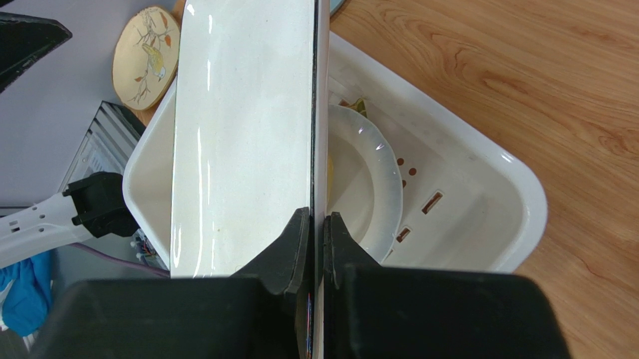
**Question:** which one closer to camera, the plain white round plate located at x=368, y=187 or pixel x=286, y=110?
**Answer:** pixel x=286, y=110

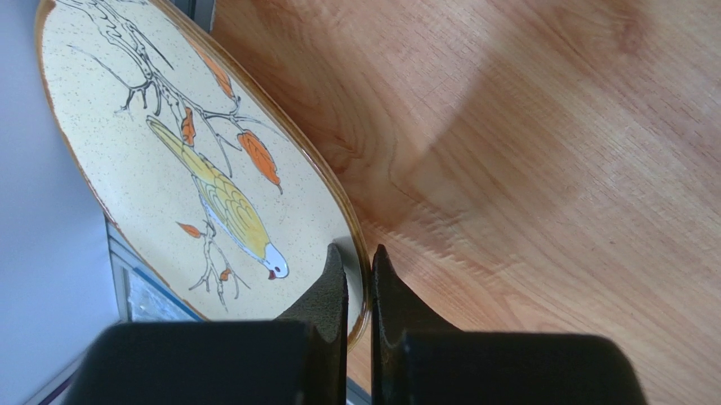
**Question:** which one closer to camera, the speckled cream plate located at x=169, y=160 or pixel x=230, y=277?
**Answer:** speckled cream plate located at x=169, y=160

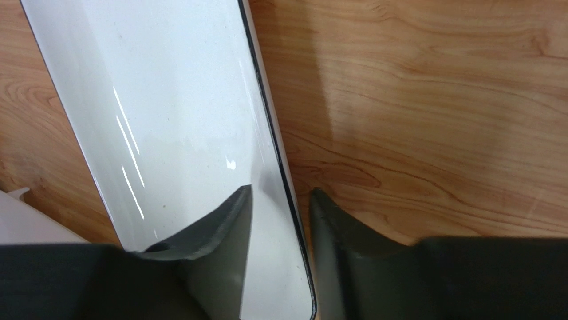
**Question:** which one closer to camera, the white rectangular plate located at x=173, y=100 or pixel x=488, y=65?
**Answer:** pixel x=488, y=65

